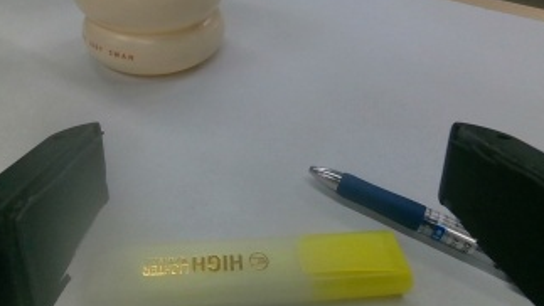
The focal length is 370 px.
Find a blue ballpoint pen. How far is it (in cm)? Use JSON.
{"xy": [437, 226], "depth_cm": 15.7}
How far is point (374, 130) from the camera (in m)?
0.22
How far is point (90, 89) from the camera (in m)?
0.24
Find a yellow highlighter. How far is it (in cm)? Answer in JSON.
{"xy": [170, 278], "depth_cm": 13.1}
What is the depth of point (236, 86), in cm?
24.7
